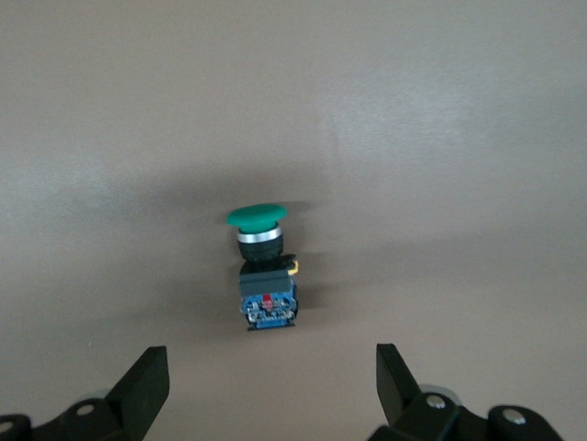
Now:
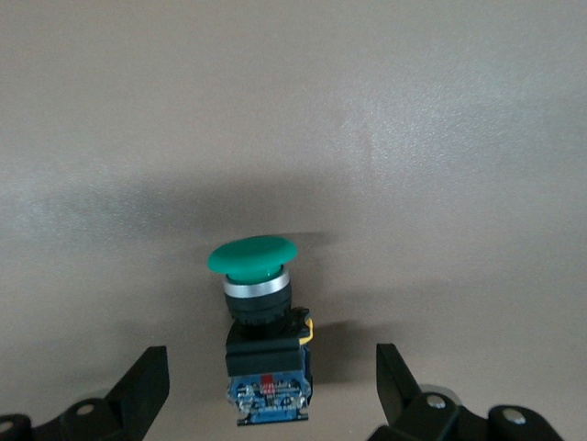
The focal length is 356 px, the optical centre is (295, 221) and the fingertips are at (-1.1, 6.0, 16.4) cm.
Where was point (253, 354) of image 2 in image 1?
[257, 281]
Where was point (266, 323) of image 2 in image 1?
[266, 260]
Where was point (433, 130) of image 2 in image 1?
[381, 129]
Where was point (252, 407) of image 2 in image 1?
[257, 317]
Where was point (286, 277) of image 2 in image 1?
[279, 229]
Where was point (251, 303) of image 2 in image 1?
[256, 246]
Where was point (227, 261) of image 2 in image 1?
[240, 218]
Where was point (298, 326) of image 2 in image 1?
[287, 264]
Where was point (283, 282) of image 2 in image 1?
[277, 233]
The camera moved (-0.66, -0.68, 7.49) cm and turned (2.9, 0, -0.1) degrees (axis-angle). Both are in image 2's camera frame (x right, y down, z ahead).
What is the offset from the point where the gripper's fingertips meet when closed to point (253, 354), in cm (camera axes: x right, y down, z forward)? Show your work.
Same point in image 1: (257, 281)
Lens distortion: small
Without the rotation = (257, 281) rotated by (-2.9, 0, 0.1) degrees = (257, 300)
Disparity in y = 300 - 354 = -54 px
Pixels from centre = 300 - 221 = 79 px
Depth = (focal length * move down - pixels from centre * move ahead) / disparity = (356 * (-0.68) - 79 * 7.49) / (-54) = (-242.08 - 591.71) / (-54) = -833.79 / (-54) = 15.4 cm
Right of the camera = (x - centre x) * depth / focal length = (253 - 295) * 15.4 / 356 = -1.8 cm
Down from the camera = (y - centre y) * depth / focal length = (354 - 221) * 15.4 / 356 = 5.8 cm
Offset = (right, down, depth) - fingertips = (-1.8, 5.8, 15.4) - (-1.1, 6.0, 16.4) = (-0.7, -0.2, -1.0) cm
Between the fingers? yes
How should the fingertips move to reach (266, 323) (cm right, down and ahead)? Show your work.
Same point in image 1: (266, 260)
Lens distortion: small
Without the rotation = (266, 260) rotated by (-2.9, 0, 0.1) degrees = (266, 278)
Disparity in y = 278 - 323 = -45 px
Pixels from centre = 278 - 221 = 57 px
Depth = (focal length * move down - pixels from centre * move ahead) / disparity = (356 * (-0.68) - 57 * 7.49) / (-45) = (-242.08 - 426.93) / (-45) = -669.01 / (-45) = 14.9 cm
Right of the camera = (x - centre x) * depth / focal length = (266 - 295) * 14.9 / 356 = -1.2 cm
Down from the camera = (y - centre y) * depth / focal length = (323 - 221) * 14.9 / 356 = 4.3 cm
Offset = (right, down, depth) - fingertips = (-1.2, 4.3, 14.9) - (-1.1, 6.0, 16.4) = (-0.1, -1.7, -1.5) cm
Between the fingers? no
